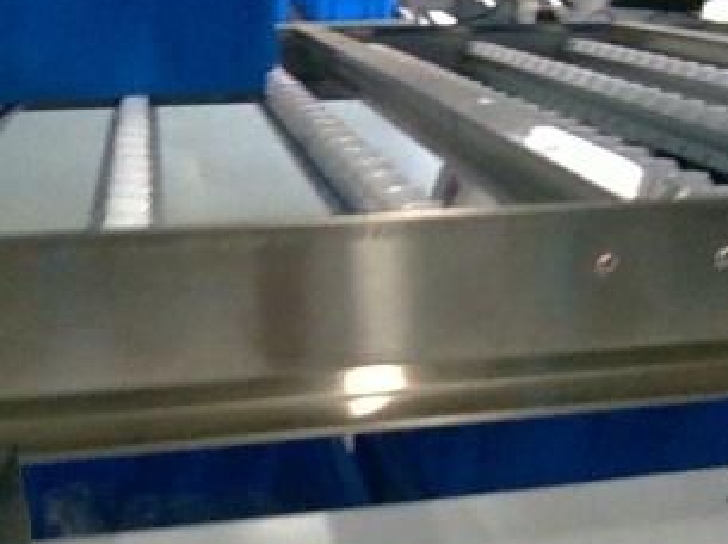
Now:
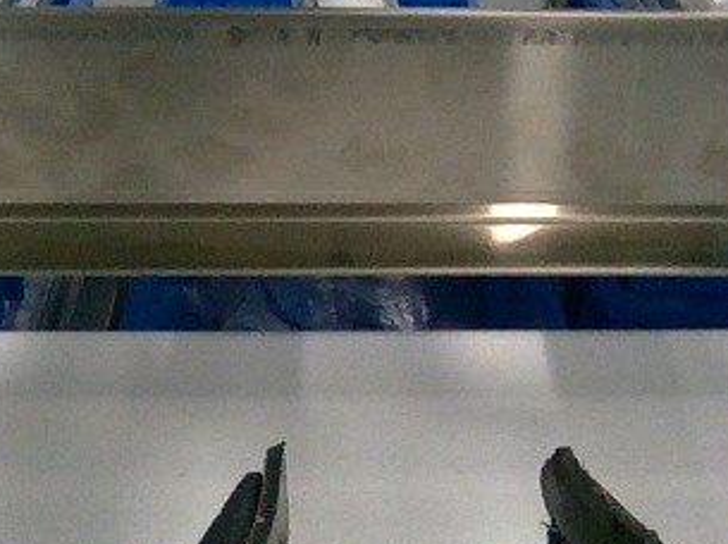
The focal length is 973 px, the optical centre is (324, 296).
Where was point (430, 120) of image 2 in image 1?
[185, 310]
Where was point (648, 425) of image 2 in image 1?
out of view
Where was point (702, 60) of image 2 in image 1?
[380, 250]
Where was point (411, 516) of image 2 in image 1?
out of view
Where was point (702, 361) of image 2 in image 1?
[463, 520]
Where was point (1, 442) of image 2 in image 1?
out of view
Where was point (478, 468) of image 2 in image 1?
out of view
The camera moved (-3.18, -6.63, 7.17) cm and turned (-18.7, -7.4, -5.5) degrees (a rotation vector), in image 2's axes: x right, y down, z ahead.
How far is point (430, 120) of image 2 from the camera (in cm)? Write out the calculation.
Match in image 1: (185, 310)
Lens distortion: small
Corrected for the turn = (185, 310) rotated by (18.7, 7.4, 5.5) degrees = (324, -24)
Shift in y = -24 − 120 = -144 px
Pixels from centre = -24 − 296 = -320 px
Depth = (focal length × move down − pixels from centre × move ahead) / shift = (973 × (-6.63) − (-320) × 7.17) / (-144) = (-6450.99 − (-2294.4)) / (-144) = -4156.59 / (-144) = 28.9 cm
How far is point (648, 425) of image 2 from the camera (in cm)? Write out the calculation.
Match in image 1: out of view, so can't triangulate
Depth by eye ≈ 38.9 cm
